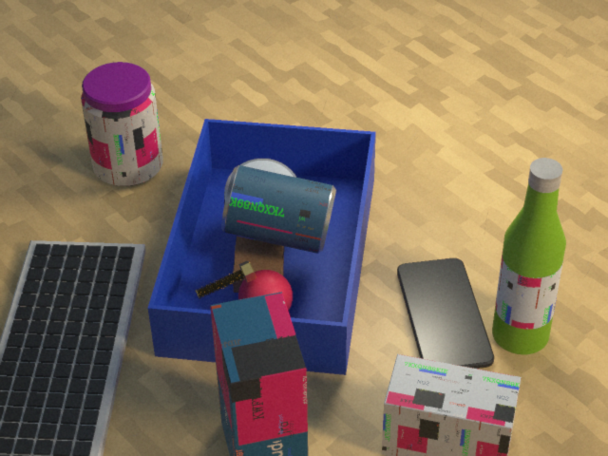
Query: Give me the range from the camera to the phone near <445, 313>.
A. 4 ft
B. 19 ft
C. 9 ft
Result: A
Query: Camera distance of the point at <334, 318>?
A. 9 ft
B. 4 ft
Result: B
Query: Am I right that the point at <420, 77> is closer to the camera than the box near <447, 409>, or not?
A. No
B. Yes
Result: A
